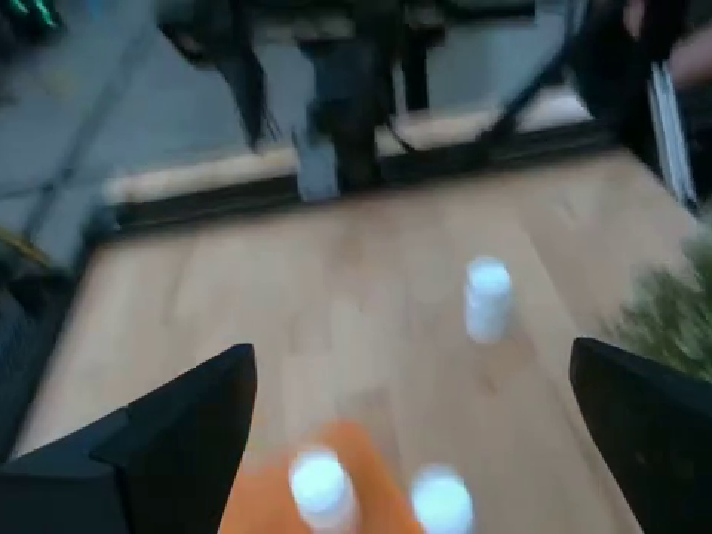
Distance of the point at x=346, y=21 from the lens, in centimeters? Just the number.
30.6
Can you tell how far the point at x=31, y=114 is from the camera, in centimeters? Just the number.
320.7
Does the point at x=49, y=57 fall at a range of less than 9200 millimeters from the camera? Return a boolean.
True
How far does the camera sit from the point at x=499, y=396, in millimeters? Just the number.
405
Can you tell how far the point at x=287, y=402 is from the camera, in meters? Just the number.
0.433
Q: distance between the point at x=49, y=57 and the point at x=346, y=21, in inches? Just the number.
188.0
